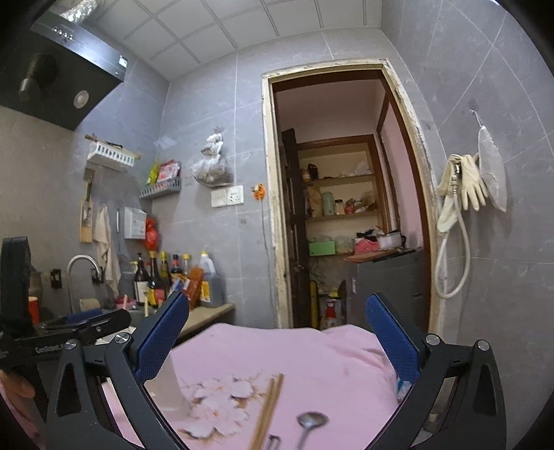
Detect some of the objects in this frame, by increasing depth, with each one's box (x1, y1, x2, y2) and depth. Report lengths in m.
1. white rubber glove: [436, 155, 457, 233]; 0.608 m
2. white plastic basket: [87, 142, 135, 171]; 0.666 m
3. beige hanging towel: [93, 204, 121, 297]; 0.756 m
4. large plastic jug: [199, 251, 224, 308]; 0.881 m
5. gray plastic basket: [139, 177, 181, 199]; 0.984 m
6. red plastic bag: [143, 217, 158, 251]; 1.022 m
7. red plastic bag: [355, 239, 379, 254]; 1.794 m
8. green plastic box: [309, 241, 336, 256]; 2.014 m

